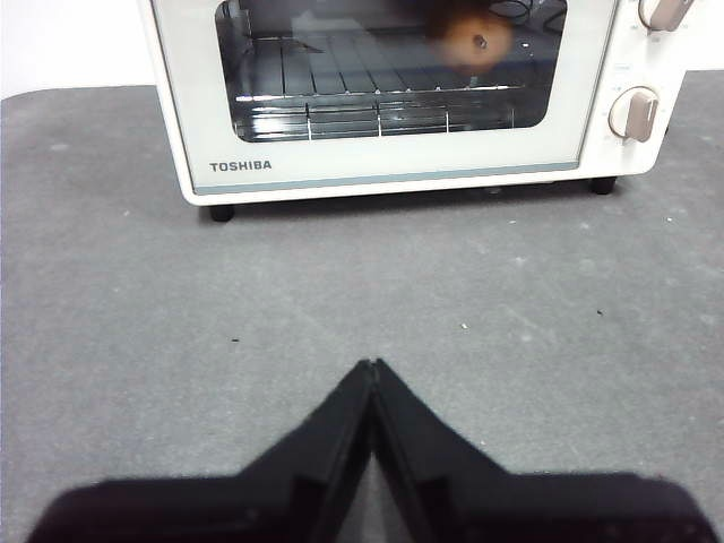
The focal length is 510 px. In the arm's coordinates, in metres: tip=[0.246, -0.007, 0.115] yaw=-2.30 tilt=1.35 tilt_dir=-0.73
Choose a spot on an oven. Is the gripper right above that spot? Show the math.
Oven: at (397, 174)
Going straight down, the gripper lands: below the picture
Offset right in the picture ≈ 0.020 m
Offset up in the picture ≈ 0.272 m
Picture right, in the arm's axes = (cos(yaw), sin(yaw)) = (cos(-2.30), sin(-2.30)) = (-0.666, -0.746)
Picture up, in the arm's axes = (-sin(yaw), cos(yaw)) = (0.746, -0.666)
Move = offset right × picture right + offset up × picture up = 0.020 × (-0.666, -0.746) + 0.272 × (0.746, -0.666) = (0.190, -0.196) m
Goal = tip + move = (0.246, -0.007) + (0.190, -0.196) = (0.436, -0.203) m
Length of the move = √(0.190² + (-0.196)²) = 0.273 m
Lined up (within 0.02 m)? 0.273 ≥ 0.02, so no
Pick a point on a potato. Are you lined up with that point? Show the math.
Potato: at (476, 40)
Going straight down, the gripper lands: below the picture
Offset right in the picture ≈ 0.068 m
Offset up in the picture ≈ 0.278 m
Picture right, in the arm's axes = (cos(yaw), sin(yaw)) = (cos(-2.30), sin(-2.30)) = (-0.666, -0.746)
Picture up, in the arm's axes = (-sin(yaw), cos(yaw)) = (0.746, -0.666)
Move = offset right × picture right + offset up × picture up = 0.068 × (-0.666, -0.746) + 0.278 × (0.746, -0.666) = (0.162, -0.236) m
Goal = tip + move = (0.246, -0.007) + (0.162, -0.236) = (0.408, -0.243) m
Length of the move = √(0.162² + (-0.236)²) = 0.286 m
Lined up (within 0.02 m)? 0.286 ≥ 0.02, so no
